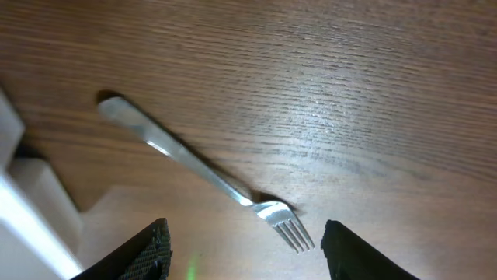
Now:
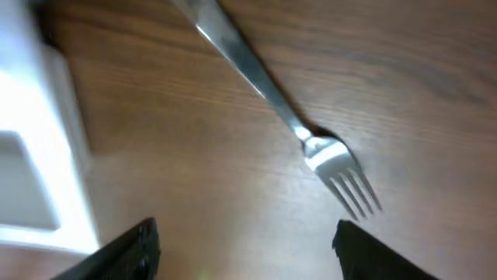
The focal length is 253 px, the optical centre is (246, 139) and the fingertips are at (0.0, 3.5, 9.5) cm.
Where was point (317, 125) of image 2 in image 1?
[260, 192]
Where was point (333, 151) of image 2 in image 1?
[276, 208]
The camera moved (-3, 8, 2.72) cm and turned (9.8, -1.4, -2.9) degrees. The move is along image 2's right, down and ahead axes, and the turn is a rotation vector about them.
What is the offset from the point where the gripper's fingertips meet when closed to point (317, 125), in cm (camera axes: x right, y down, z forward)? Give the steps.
Match in image 1: (260, 192)
Lens distortion: small
With the camera's turn undone = (260, 192) rotated by (-9.8, 1.4, 2.9) degrees = (263, 240)
Shift in y = 240 - 125 = 115 px
Pixels from centre = 240 - 139 = 101 px
Depth = (focal length * move down - pixels from centre * move ahead) / shift = (253 * 8 - 101 * 2.72) / 115 = (2024 - 274.72) / 115 = 1749.28 / 115 = 15.2 cm
Right of the camera = (x - centre x) * depth / focal length = (317 - 246) * 15.2 / 253 = 4.3 cm
Down from the camera = (y - centre y) * depth / focal length = (125 - 139) * 15.2 / 253 = -0.8 cm
Offset = (right, down, depth) - fingertips = (4.3, -0.8, 15.2) - (0.0, 3.5, 9.5) = (4.3, -4.3, 5.7) cm
Would the fingertips close on that exact spot? no
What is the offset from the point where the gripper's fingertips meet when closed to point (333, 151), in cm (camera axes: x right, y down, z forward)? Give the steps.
Match in image 1: (276, 208)
Lens distortion: small
With the camera's turn undone = (276, 208) rotated by (-9.8, 1.4, 2.9) degrees = (280, 259)
Shift in y = 259 - 151 = 108 px
Pixels from centre = 259 - 139 = 120 px
Depth = (focal length * move down - pixels from centre * move ahead) / shift = (253 * 8 - 120 * 2.72) / 108 = (2024 - 326.4) / 108 = 1697.6 / 108 = 15.7 cm
Right of the camera = (x - centre x) * depth / focal length = (333 - 246) * 15.7 / 253 = 5.4 cm
Down from the camera = (y - centre y) * depth / focal length = (151 - 139) * 15.7 / 253 = 0.7 cm
Offset = (right, down, depth) - fingertips = (5.4, 0.7, 15.7) - (0.0, 3.5, 9.5) = (5.4, -2.8, 6.2) cm
Would the fingertips close on that exact spot? no
